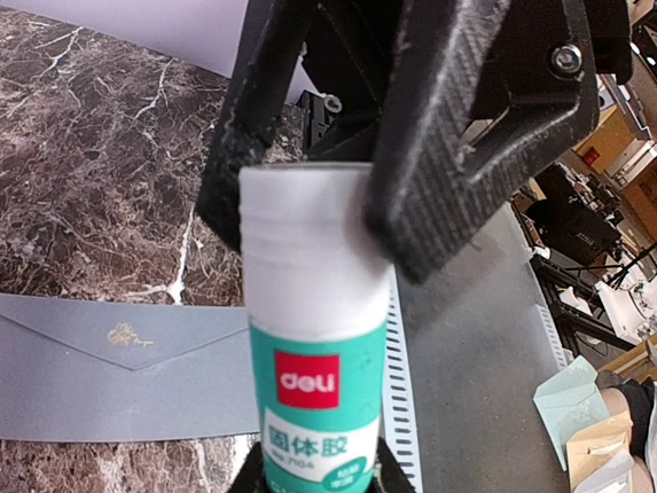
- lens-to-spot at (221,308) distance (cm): 32.1
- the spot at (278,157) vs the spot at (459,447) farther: spot at (278,157)
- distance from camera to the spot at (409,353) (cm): 39.9
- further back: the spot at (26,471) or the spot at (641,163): spot at (641,163)
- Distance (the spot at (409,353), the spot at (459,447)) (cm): 11.4
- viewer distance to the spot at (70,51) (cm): 43.2
